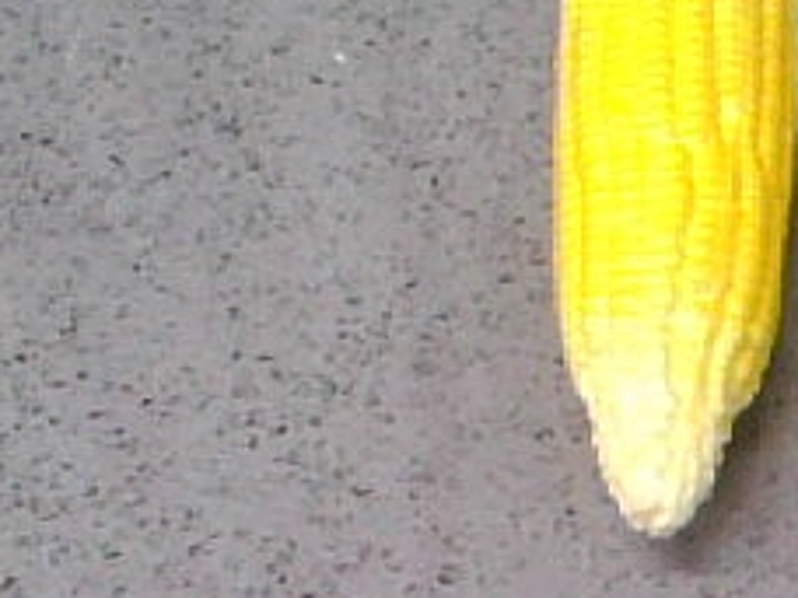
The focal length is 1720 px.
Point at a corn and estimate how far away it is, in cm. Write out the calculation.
Location: (677, 57)
Opposite edges: (554, 166), (792, 175)
Size in the image = √((792 - 554)² + (175 - 166)²) = 238 px
Real size ≈ 4.6 cm
Depth = focal length × real size / size in the image = 1720 × 4.6 / 238 = 33.2 cm
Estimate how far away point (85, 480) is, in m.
0.328
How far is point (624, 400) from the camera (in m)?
0.299
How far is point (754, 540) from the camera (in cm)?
31.6
